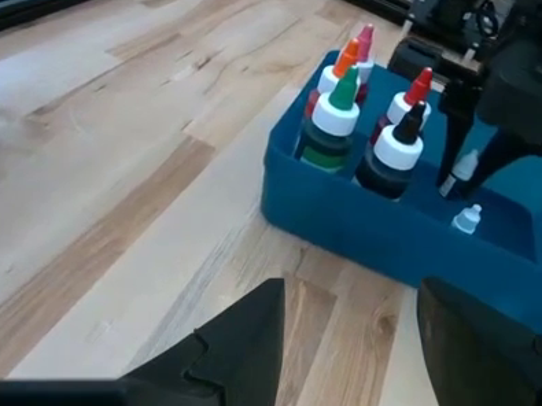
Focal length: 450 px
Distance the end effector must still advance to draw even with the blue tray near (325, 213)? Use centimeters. 18.5 centimeters
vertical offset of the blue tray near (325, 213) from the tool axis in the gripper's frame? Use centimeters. Down: 4.1 centimeters
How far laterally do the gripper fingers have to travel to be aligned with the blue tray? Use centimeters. Left: 0.3 centimeters
